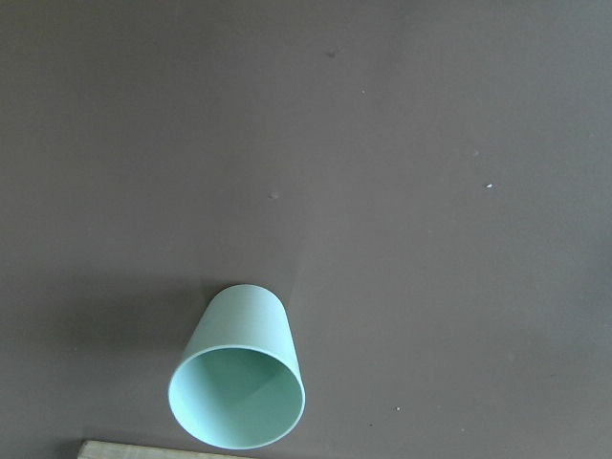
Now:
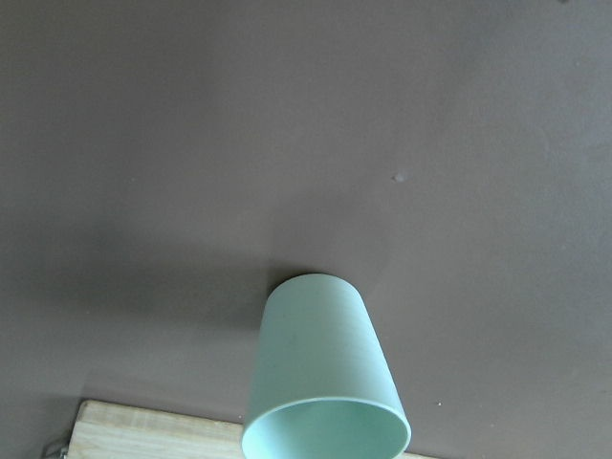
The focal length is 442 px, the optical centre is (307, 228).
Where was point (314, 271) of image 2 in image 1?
[239, 283]
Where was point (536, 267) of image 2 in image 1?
[418, 252]
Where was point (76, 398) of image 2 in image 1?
[80, 439]
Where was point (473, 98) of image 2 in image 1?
[304, 128]
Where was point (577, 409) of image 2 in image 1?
[540, 401]
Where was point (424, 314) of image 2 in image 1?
[343, 311]
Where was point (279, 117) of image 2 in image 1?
[177, 165]
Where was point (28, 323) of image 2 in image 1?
[33, 365]
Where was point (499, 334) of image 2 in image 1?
[419, 323]
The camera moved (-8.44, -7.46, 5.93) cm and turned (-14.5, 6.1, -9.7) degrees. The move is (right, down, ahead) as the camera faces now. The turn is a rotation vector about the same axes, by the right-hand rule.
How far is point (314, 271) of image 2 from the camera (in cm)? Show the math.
In image 1: (239, 283)
Lens distortion: small
Corrected for the turn = (239, 283) rotated by (14.5, -6.1, 9.7) degrees = (190, 154)
Parallax in x = 190 - 314 = -124 px
Pixels from centre = 190 - 307 = -117 px
Depth = (focal length * move right - pixels from centre * move ahead) / parallax = (442 * (-8.44) - (-117) * 5.93) / (-124) = (-3730.48 - (-693.81)) / (-124) = -3036.67 / (-124) = 24.5 cm
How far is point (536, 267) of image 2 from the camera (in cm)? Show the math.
In image 1: (418, 252)
Lens distortion: small
Corrected for the turn = (418, 252) rotated by (14.5, -6.1, 9.7) degrees = (374, 155)
Parallax in x = 374 - 536 = -162 px
Pixels from centre = 374 - 307 = 67 px
Depth = (focal length * move right - pixels from centre * move ahead) / parallax = (442 * (-8.44) - 67 * 5.93) / (-162) = (-3730.48 - 397.31) / (-162) = -4127.79 / (-162) = 25.5 cm
